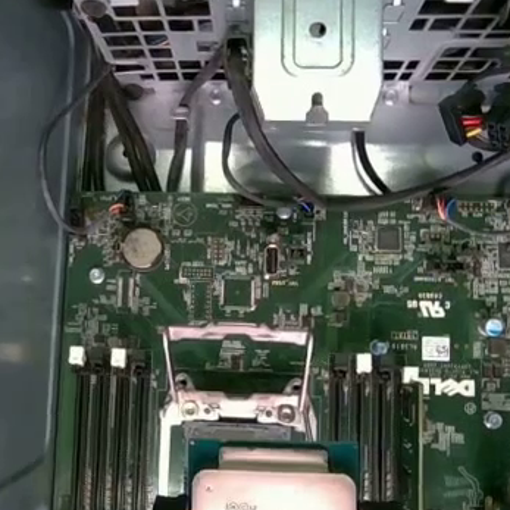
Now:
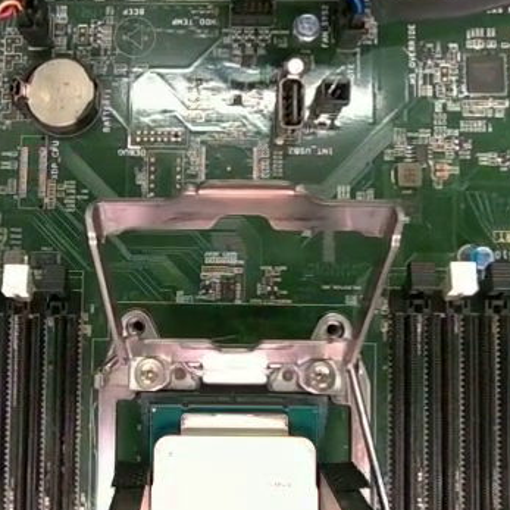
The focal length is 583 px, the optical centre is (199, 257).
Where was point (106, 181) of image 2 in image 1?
[167, 298]
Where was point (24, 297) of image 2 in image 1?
[122, 367]
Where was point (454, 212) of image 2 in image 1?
[368, 320]
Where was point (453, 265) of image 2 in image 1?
[358, 355]
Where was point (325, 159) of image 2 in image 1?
[293, 288]
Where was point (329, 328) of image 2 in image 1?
[294, 387]
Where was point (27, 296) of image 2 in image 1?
[123, 366]
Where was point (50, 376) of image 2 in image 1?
[133, 410]
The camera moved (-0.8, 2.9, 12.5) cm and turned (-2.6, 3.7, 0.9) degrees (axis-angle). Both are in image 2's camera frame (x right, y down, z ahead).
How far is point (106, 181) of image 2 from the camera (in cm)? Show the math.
Match in image 1: (167, 298)
Lens distortion: small
Without the rotation = (167, 298) rotated by (2.6, -3.7, -0.9) degrees = (130, 272)
Shift in y = 272 − 181 = 91 px
Pixels from centre = 272 − 257 = 15 px
Depth = (focal length × move down − pixels from centre × move ahead) / shift = (583 × 2.9 − 15 × 12.5) / 91 = (1690.7 − 187.5) / 91 = 1503.2 / 91 = 16.5 cm
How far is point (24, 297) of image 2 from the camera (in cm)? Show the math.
Match in image 1: (122, 367)
Lens distortion: small
Without the rotation = (122, 367) rotated by (2.6, -3.7, -0.9) degrees = (86, 342)
Shift in x = 86 − 24 = 62 px
Pixels from centre = 86 − 199 = -113 px
Depth = (focal length × move right − pixels from centre × move ahead) / shift = (583 × (-0.8) − (-113) × 12.5) / 62 = (-466.4 − (-1412.5)) / 62 = 946.1 / 62 = 15.3 cm
